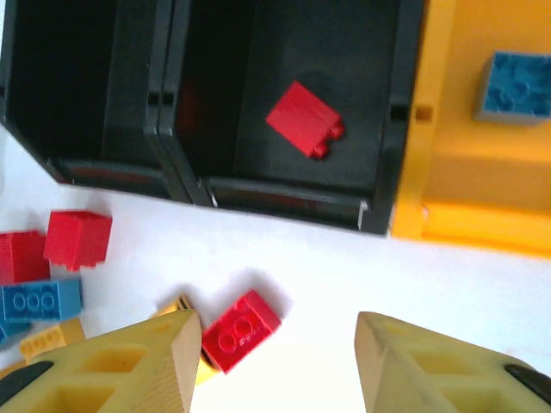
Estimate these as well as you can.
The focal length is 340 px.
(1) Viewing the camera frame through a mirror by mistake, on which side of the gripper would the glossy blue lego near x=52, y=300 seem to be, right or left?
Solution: Right.
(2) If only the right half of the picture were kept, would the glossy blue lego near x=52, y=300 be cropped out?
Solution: Yes.
